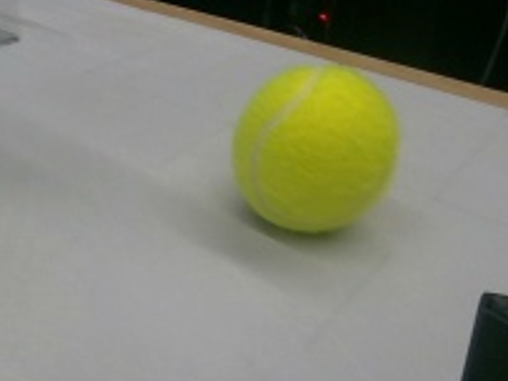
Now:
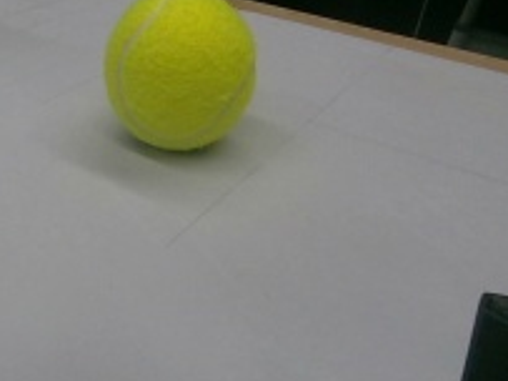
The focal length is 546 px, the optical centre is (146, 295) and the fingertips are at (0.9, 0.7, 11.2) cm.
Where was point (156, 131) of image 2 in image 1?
[288, 214]
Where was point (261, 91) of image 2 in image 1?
[398, 175]
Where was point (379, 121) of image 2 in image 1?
out of view
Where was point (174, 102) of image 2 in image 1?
[314, 189]
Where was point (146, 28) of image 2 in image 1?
[289, 112]
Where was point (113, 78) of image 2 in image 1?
[246, 158]
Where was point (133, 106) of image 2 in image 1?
[267, 189]
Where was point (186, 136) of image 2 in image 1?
[319, 221]
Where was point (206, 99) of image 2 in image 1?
[349, 187]
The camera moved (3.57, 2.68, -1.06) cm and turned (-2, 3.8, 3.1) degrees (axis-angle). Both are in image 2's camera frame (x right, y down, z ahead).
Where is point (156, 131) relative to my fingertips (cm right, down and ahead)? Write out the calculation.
Same point in image 1: (288, 214)
Lens distortion: small
Corrected for the turn = (288, 214) rotated by (2, -3.8, -3.1) degrees = (246, 189)
Shift in x = 246 − 156 = 90 px
Pixels from centre = 246 − 146 = 100 px
Depth = (focal length × move right − pixels from centre × move ahead) ÷ shift = (546 × 3.57 − 100 × (-1.06)) ÷ 90 = (1949.22 − (-106)) ÷ 90 = 2055.22 ÷ 90 = 22.8 cm
Right of the camera = (x − centre x) × depth ÷ focal length = (156 − 146) × 22.8 ÷ 546 = 0.4 cm
Down from the camera = (y − centre y) × depth ÷ focal length = (131 − 295) × 22.8 ÷ 546 = -6.8 cm
Offset = (right, down, depth) − fingertips = (0.4, -6.8, 22.8) − (0.9, 0.7, 11.2) = (-0.5, -7.5, 11.6) cm
Between the fingers? no
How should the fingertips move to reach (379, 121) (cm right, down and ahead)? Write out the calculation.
Same point in image 1: out of view, so can't triangulate
Depth by eye ≈ 28.5 cm
Right of the camera = (x − centre x) × depth ÷ focal length = (379 − 146) × 28.5 ÷ 546 = 12.2 cm
Down from the camera = (y − centre y) × depth ÷ focal length = (121 − 295) × 28.5 ÷ 546 = -9.1 cm
Offset = (right, down, depth) − fingertips = (12.2, -9.1, 28.5) − (0.9, 0.7, 11.2) = (11.3, -9.8, 17.3) cm
Between the fingers? no
